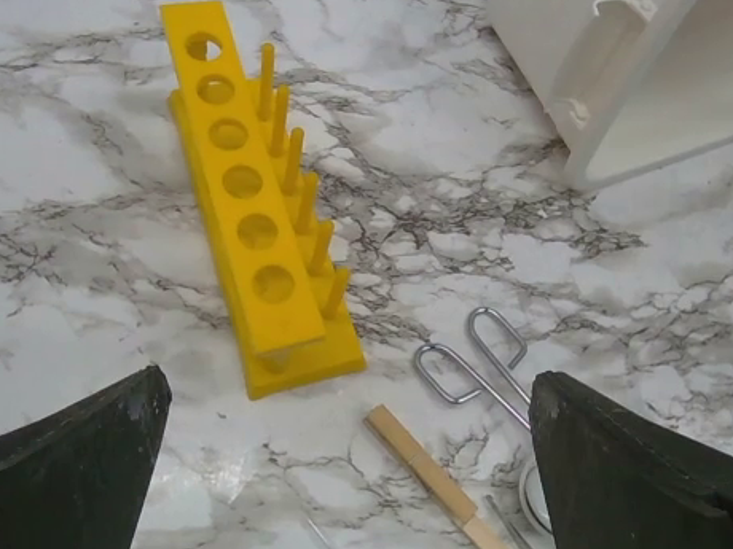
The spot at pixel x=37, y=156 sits 17.0in from the camera.
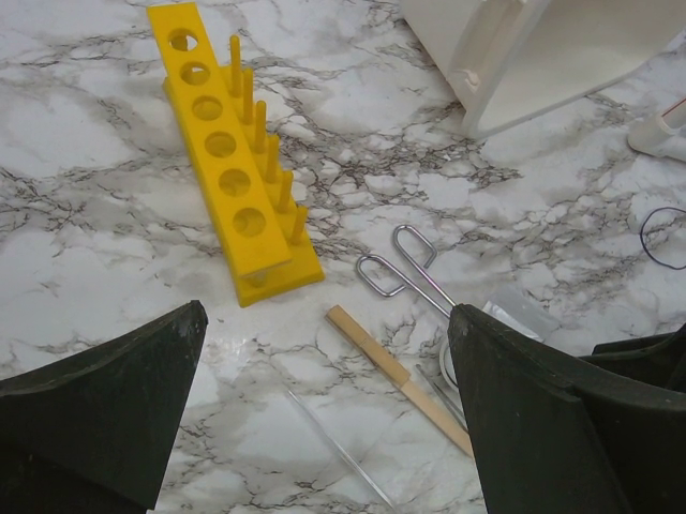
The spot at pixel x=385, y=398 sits 14.4in from the camera.
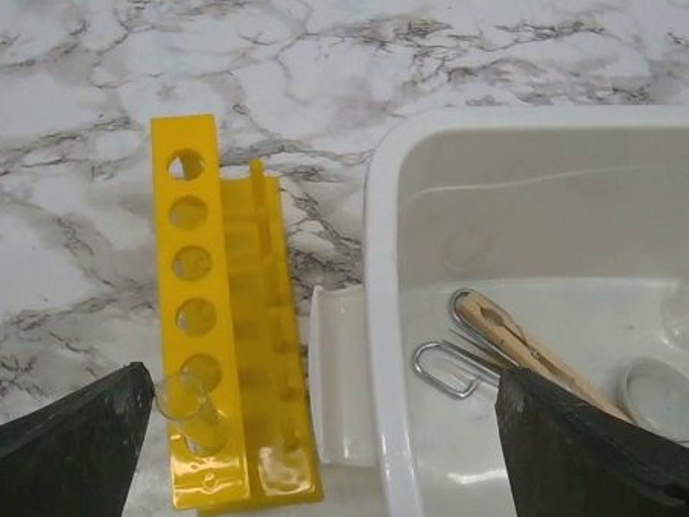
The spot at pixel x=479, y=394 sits 16.0in from the camera.
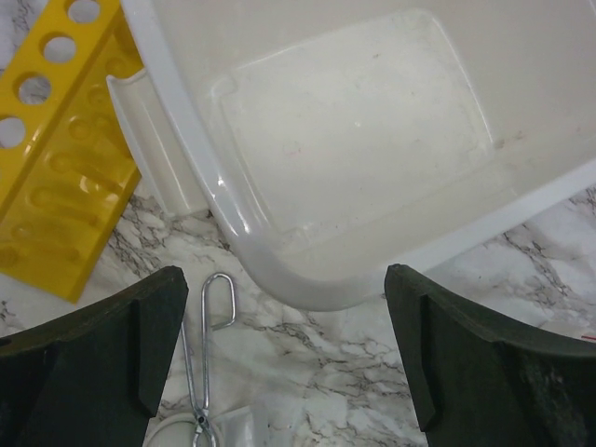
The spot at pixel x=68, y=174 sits 11.8in from the camera.
